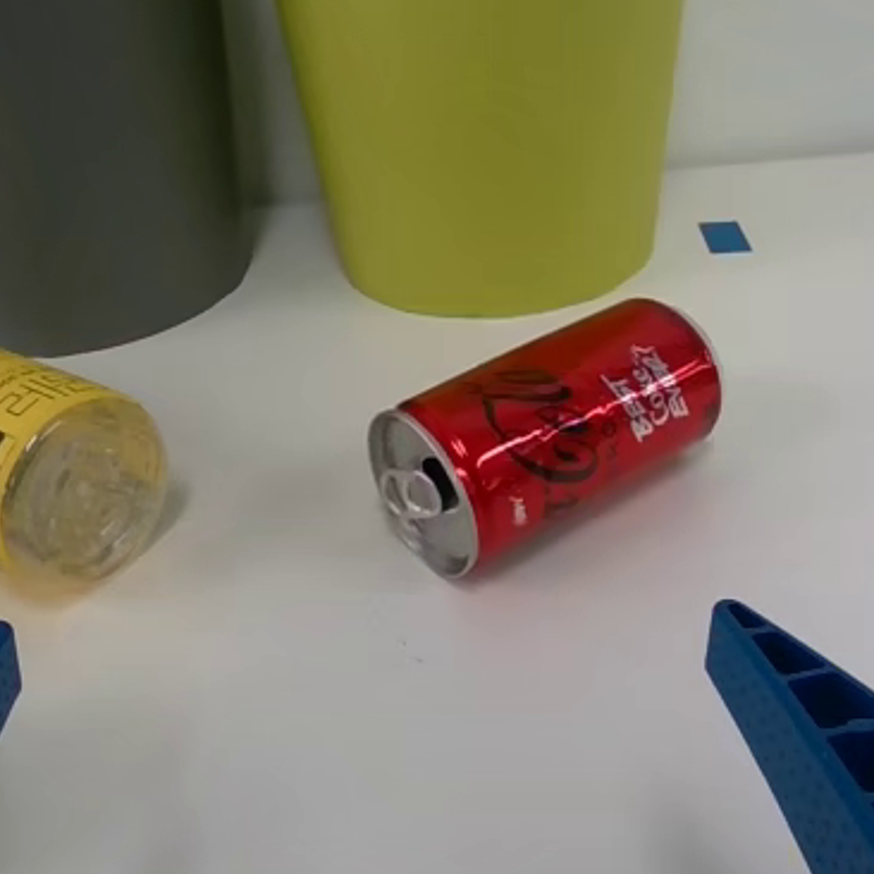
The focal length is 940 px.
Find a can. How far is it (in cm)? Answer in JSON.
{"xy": [548, 428], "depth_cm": 26.5}
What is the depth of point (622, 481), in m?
0.287
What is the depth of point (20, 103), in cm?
37.4
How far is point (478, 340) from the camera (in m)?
0.403
